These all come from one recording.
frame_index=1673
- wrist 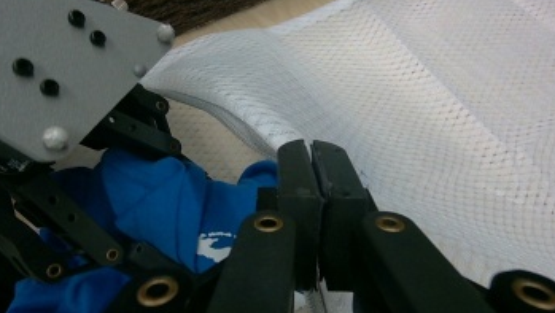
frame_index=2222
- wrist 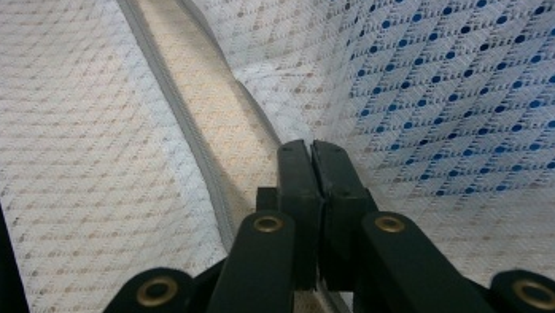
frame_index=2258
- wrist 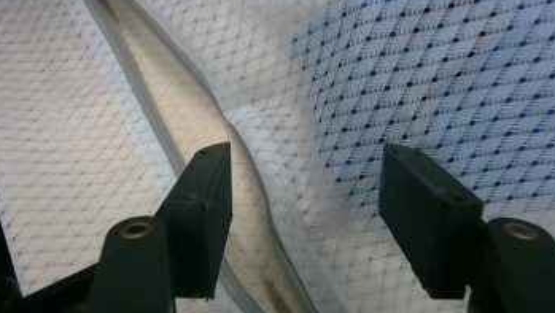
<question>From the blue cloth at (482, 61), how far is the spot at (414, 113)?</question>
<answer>Approximately 1.0 inches.</answer>
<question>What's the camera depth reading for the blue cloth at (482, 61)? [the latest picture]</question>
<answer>Approximately 4.3 inches.</answer>
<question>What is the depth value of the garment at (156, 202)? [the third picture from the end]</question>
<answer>Approximately 6.1 inches.</answer>
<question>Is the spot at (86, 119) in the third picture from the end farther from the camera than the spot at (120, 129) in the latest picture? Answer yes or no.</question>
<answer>No.</answer>
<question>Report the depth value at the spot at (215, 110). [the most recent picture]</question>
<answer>Approximately 6.3 inches.</answer>
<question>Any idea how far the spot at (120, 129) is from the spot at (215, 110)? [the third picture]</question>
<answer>Approximately 1.8 inches.</answer>
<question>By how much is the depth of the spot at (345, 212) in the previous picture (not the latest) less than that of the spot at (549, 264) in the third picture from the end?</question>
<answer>5.2 inches.</answer>
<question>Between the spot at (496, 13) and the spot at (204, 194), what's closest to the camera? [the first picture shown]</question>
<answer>The spot at (204, 194).</answer>
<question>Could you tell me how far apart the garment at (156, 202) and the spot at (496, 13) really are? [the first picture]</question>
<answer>Approximately 13.4 inches.</answer>
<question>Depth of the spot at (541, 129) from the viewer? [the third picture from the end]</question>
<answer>Approximately 10.0 inches.</answer>
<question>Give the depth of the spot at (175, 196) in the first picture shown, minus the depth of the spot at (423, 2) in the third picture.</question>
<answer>1.9 inches.</answer>
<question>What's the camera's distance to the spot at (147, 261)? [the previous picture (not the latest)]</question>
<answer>Approximately 4.8 inches.</answer>
